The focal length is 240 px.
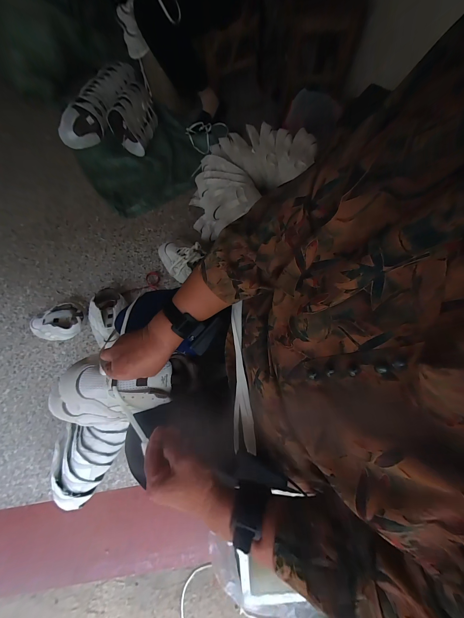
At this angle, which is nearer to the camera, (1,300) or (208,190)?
(208,190)

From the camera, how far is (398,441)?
0.18 meters

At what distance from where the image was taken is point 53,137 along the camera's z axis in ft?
4.32

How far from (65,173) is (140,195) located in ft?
1.47

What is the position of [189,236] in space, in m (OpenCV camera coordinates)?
(-0.172, -0.294, 0.985)

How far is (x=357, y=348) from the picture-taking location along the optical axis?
0.22 m

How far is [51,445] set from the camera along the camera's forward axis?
800 mm

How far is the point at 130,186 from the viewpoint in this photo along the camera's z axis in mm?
1108

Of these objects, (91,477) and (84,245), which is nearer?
(91,477)

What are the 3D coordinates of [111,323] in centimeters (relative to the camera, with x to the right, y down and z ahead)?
(-42.6, 5.2, 85.1)

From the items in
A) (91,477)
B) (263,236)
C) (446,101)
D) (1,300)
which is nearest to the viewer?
(446,101)

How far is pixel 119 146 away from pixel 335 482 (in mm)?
1481

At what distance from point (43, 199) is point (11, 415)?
929mm

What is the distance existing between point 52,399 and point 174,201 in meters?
0.88

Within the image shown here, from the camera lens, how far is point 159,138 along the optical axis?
1.12 m

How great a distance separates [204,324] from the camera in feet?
1.28

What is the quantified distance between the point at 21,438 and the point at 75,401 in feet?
2.20

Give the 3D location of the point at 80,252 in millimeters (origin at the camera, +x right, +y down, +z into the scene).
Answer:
(-641, -238, 1022)

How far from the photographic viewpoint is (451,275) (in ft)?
0.51

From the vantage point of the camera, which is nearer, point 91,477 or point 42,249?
point 91,477

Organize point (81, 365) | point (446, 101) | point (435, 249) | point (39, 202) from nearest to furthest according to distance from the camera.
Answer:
point (446, 101)
point (435, 249)
point (81, 365)
point (39, 202)

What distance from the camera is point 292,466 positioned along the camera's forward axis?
35.5cm

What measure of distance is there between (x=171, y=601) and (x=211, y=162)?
134.8 cm
